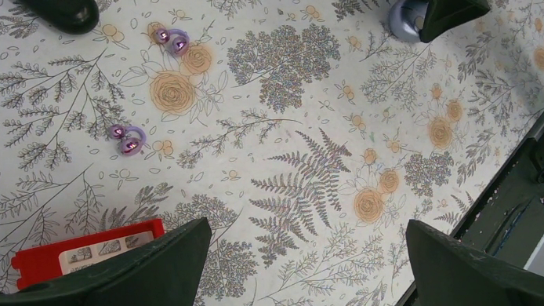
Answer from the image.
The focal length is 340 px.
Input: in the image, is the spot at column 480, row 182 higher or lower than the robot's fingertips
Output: Higher
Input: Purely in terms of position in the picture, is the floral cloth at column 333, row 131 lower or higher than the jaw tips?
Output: Higher
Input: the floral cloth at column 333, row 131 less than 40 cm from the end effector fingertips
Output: Yes
